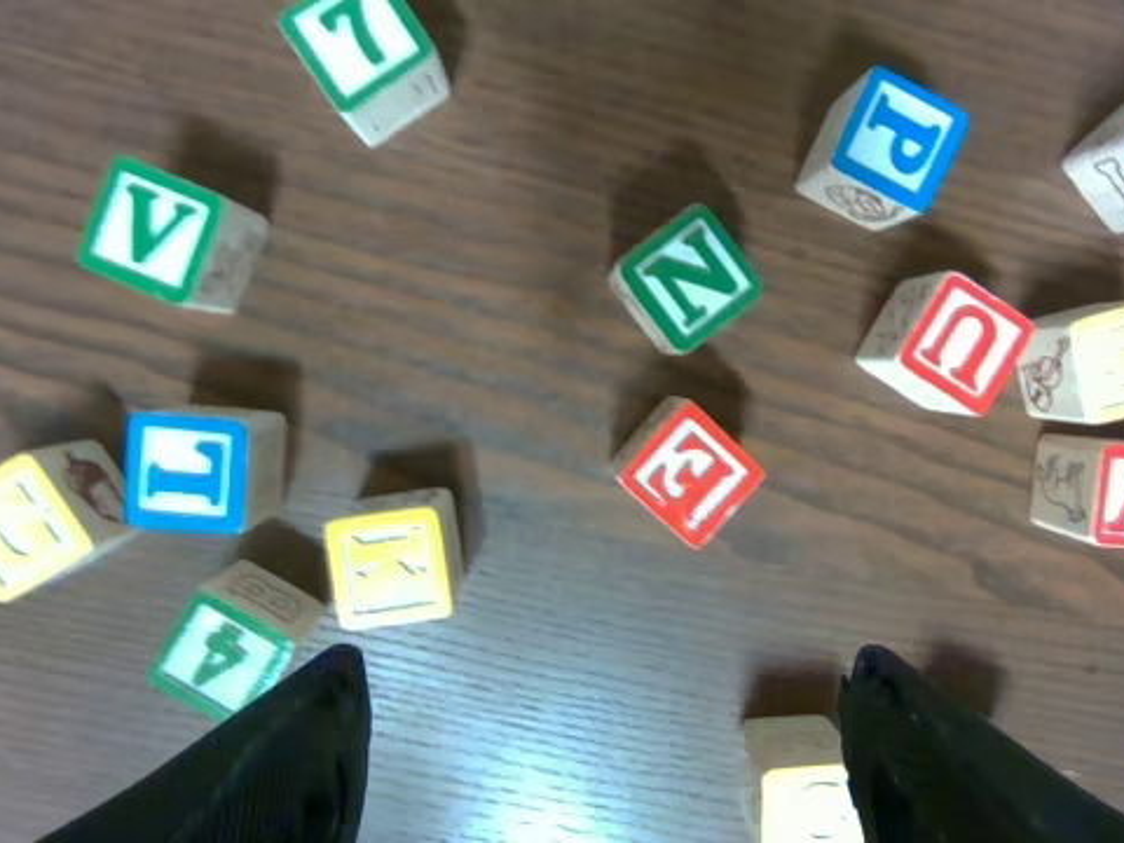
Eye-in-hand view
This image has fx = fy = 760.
**Work out how far the butterfly block near <1113, 488> is from the camera's viewpoint.**
213 millimeters

**How far apart are the blue block near <905, 129> and the butterfly block near <1113, 488> in real space, point to point?**
116 millimeters

**Can you estimate how wide the blue block near <905, 129> actually is?**
30 millimeters

